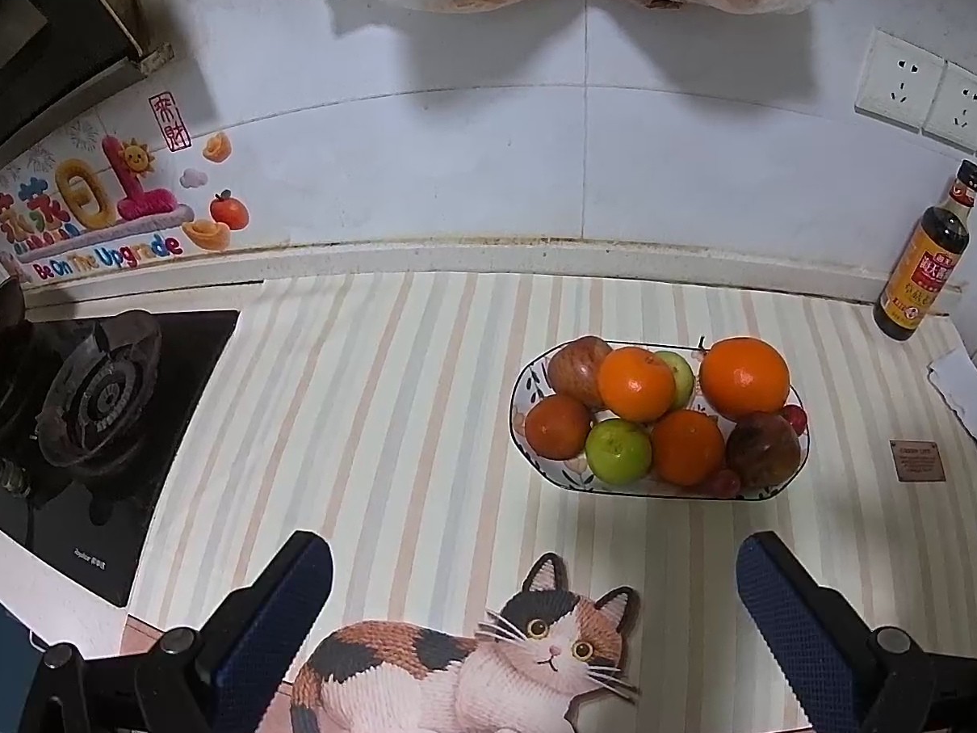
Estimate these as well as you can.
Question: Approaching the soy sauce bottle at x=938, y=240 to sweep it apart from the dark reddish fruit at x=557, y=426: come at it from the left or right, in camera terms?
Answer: left

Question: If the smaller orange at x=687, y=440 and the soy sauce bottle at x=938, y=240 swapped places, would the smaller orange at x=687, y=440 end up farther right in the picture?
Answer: yes

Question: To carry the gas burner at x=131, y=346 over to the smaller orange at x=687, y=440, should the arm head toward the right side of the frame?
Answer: yes

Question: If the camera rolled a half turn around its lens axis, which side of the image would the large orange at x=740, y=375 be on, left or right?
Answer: left

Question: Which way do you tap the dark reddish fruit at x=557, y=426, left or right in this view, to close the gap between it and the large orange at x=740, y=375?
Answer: right

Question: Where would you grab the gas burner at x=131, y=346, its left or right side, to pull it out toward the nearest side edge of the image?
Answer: left

